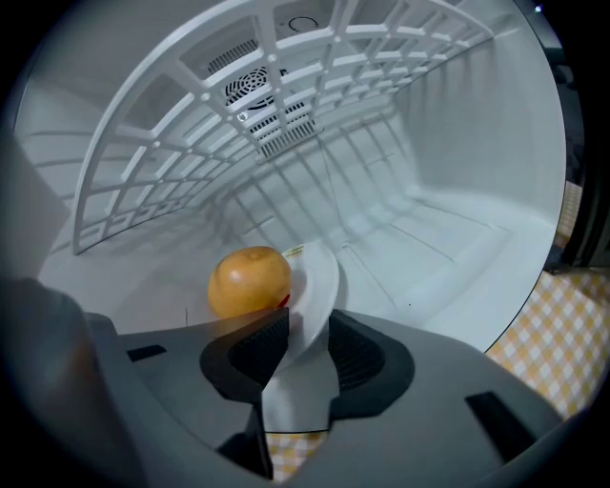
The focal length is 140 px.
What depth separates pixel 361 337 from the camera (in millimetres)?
67

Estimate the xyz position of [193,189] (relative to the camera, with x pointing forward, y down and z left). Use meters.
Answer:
(0.144, -0.064, 0.136)

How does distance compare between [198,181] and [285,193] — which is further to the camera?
[285,193]

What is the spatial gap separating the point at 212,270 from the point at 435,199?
0.333 m

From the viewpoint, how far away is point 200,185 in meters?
0.147

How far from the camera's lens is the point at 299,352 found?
9.9cm

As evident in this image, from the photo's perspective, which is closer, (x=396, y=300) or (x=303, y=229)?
(x=396, y=300)

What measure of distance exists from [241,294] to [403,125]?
301 mm

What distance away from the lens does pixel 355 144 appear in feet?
0.585

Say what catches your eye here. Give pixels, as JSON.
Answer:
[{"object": "white plate", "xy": [319, 276]}]

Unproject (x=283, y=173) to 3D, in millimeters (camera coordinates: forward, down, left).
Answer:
(189, -95, 31)

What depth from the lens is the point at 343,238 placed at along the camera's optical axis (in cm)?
20.8

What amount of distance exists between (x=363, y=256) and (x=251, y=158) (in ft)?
0.643

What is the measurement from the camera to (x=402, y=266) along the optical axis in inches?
4.64

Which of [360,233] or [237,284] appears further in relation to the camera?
[360,233]

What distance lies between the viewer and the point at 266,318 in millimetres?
88

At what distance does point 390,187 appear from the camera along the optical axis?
0.202 m

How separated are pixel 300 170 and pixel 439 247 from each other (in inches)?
7.44
